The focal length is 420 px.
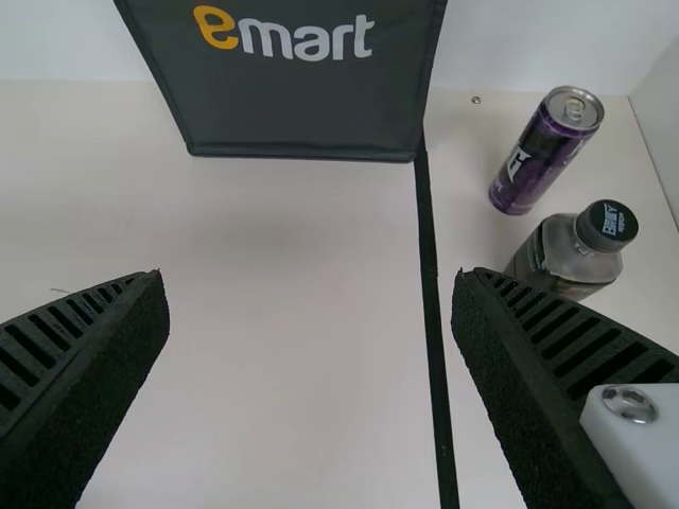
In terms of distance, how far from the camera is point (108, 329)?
86 millimetres

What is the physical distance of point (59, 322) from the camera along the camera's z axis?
0.286 ft

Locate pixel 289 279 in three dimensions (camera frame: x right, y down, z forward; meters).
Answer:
(-0.057, 0.028, 0.466)

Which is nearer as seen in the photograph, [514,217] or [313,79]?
[313,79]

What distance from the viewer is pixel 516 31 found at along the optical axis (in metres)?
0.518

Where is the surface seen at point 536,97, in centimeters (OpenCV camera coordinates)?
(28.2, -22.6, 59.4)

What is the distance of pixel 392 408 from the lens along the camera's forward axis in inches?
16.14

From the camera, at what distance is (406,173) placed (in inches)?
20.92

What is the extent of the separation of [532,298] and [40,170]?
0.612 meters

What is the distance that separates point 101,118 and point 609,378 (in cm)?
64.6

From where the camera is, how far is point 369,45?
0.358 meters

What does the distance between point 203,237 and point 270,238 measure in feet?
0.256

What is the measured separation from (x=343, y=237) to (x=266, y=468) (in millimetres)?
253

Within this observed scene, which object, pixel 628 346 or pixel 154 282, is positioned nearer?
pixel 628 346

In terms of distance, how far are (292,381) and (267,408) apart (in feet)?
0.114

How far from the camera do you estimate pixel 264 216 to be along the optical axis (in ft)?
1.639

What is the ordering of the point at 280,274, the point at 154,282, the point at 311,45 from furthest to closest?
the point at 280,274, the point at 311,45, the point at 154,282

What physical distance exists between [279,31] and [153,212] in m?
0.271

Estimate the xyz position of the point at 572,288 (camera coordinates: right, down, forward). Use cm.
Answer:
(20.0, 3.0, 35.8)

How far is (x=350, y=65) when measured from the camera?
1.235 feet

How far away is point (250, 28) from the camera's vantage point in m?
0.341

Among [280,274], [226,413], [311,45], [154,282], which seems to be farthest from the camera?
[280,274]

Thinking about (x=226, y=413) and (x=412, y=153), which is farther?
(x=412, y=153)
